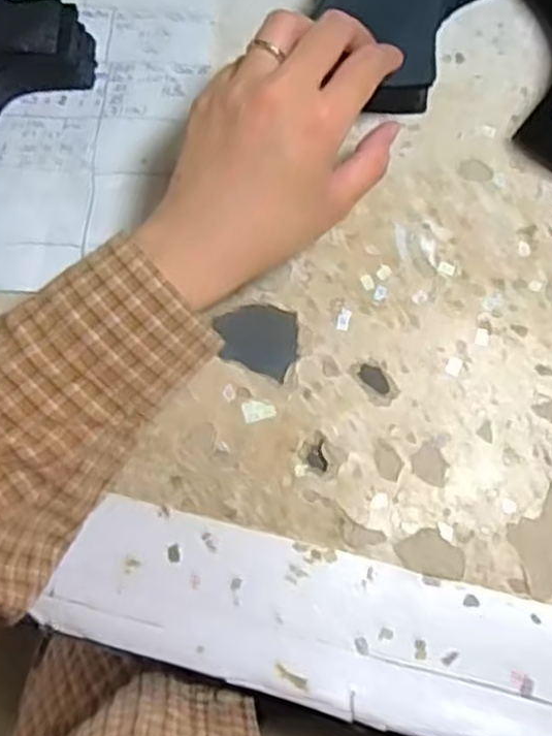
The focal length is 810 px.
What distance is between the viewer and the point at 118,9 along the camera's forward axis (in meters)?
0.428

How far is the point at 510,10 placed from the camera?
42.6 cm

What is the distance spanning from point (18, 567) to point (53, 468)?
0.047m

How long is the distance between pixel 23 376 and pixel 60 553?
0.091 metres

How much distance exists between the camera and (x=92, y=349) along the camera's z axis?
320 mm

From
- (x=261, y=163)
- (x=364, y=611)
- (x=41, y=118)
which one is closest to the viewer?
(x=261, y=163)

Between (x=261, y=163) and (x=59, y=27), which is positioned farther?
(x=59, y=27)

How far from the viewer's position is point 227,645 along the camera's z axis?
14.08 inches

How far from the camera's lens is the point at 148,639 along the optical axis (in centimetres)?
36.2

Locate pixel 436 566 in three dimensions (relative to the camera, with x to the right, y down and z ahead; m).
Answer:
(0.069, 0.082, 0.365)

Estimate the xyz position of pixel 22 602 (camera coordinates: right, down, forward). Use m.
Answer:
(-0.102, 0.091, 0.339)

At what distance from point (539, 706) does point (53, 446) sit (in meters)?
0.224

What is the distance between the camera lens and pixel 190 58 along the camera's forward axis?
0.421m

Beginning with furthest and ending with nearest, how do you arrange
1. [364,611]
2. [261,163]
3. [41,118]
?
[41,118] > [364,611] > [261,163]

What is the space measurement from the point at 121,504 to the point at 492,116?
0.269 metres

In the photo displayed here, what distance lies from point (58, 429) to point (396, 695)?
6.90 inches

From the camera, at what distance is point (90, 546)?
370mm

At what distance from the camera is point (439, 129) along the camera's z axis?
412 mm

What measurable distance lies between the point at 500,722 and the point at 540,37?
1.088 ft

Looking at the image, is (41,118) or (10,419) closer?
(10,419)

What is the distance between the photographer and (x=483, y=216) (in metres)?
0.400

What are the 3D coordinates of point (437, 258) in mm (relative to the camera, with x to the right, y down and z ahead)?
(80, -56, 395)

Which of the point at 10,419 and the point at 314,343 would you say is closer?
the point at 10,419
